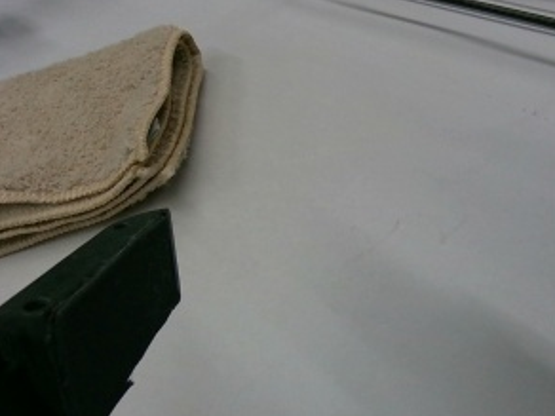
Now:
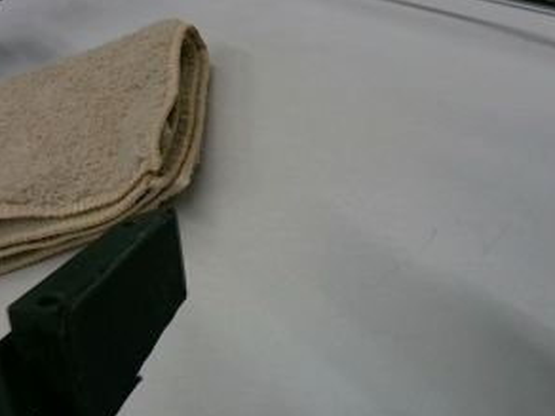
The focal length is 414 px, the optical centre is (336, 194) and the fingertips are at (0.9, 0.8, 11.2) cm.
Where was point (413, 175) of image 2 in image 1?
[384, 172]
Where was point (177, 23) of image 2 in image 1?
[172, 29]
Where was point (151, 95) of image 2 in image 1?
[143, 94]
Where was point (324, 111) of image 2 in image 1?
[306, 112]
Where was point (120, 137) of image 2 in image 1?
[114, 132]
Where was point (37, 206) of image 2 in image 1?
[32, 192]
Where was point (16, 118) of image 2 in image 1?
[18, 114]
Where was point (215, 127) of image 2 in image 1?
[203, 126]
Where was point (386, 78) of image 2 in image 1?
[366, 84]
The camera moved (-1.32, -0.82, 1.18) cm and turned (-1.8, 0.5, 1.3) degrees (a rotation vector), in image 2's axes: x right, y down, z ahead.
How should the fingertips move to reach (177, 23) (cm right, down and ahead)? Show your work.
Match in image 1: (172, 29)
Lens distortion: small
Without the rotation = (172, 29) rotated by (1.8, -0.5, -1.3) degrees = (162, 17)
Shift in x = 162 − 177 = -15 px
Pixels from centre = 162 − 336 = -174 px
Depth = (focal length × move right − pixels from centre × move ahead) / shift = (414 × (-1.32) − (-174) × 1.18) / (-15) = (-546.48 − (-205.32)) / (-15) = -341.16 / (-15) = 22.7 cm
Right of the camera = (x − centre x) × depth / focal length = (177 − 336) × 22.7 / 414 = -8.7 cm
Down from the camera = (y − centre y) × depth / focal length = (23 − 194) × 22.7 / 414 = -9.4 cm
Offset = (right, down, depth) − fingertips = (-8.7, -9.4, 22.7) − (0.9, 0.8, 11.2) = (-9.6, -10.2, 11.5) cm
Between the fingers? no
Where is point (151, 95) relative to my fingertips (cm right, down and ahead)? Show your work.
Match in image 1: (143, 94)
Lens distortion: small
Without the rotation = (143, 94) rotated by (1.8, -0.5, -1.3) degrees = (135, 84)
Shift in x = 135 − 151 = -16 px
Pixels from centre = 135 − 336 = -201 px
Depth = (focal length × move right − pixels from centre × move ahead) / shift = (414 × (-1.32) − (-201) × 1.18) / (-16) = (-546.48 − (-237.18)) / (-16) = -309.3 / (-16) = 19.3 cm
Right of the camera = (x − centre x) × depth / focal length = (151 − 336) × 19.3 / 414 = -8.6 cm
Down from the camera = (y − centre y) × depth / focal length = (95 − 194) × 19.3 / 414 = -4.6 cm
Offset = (right, down, depth) − fingertips = (-8.6, -4.6, 19.3) − (0.9, 0.8, 11.2) = (-9.5, -5.4, 8.1) cm
Between the fingers? no
